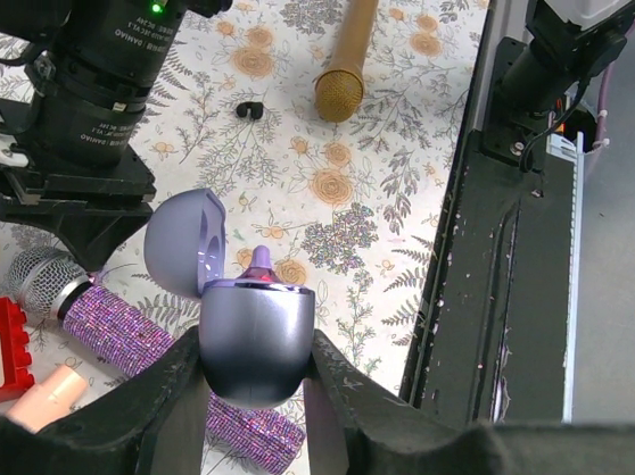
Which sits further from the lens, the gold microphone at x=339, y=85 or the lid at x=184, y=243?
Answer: the gold microphone
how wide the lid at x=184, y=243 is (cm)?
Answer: Around 2.0 cm across.
